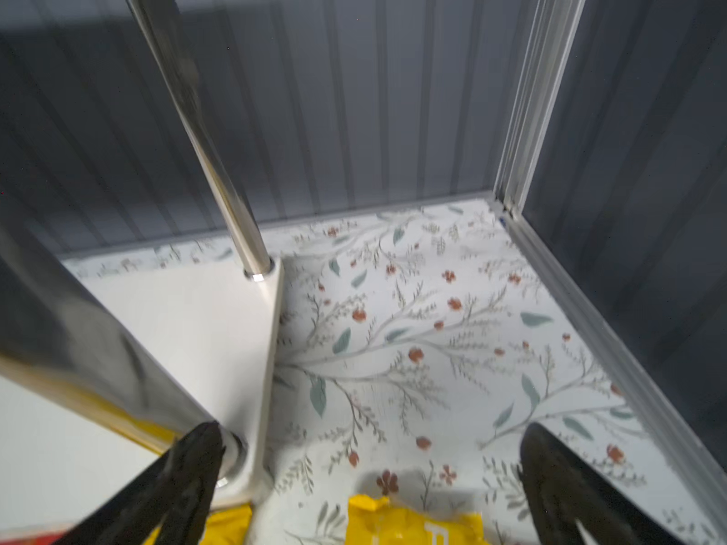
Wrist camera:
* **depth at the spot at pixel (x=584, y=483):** 6.9 centimetres
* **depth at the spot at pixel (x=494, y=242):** 39.7 centimetres
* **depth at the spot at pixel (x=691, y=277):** 25.0 centimetres
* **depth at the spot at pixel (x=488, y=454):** 23.9 centimetres
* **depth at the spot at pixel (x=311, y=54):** 35.4 centimetres
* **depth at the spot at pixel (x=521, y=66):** 38.3 centimetres
